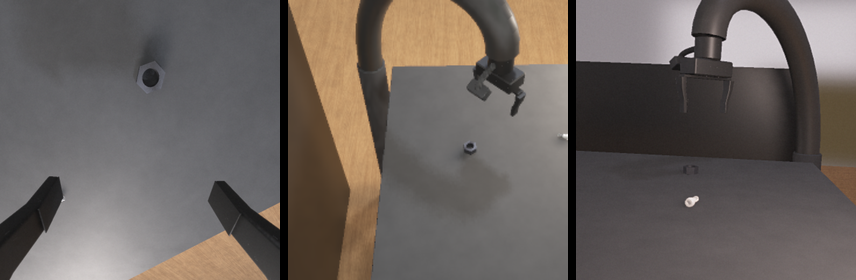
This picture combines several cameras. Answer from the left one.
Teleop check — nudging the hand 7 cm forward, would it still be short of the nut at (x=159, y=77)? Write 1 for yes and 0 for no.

1

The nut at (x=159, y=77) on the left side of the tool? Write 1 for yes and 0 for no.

0

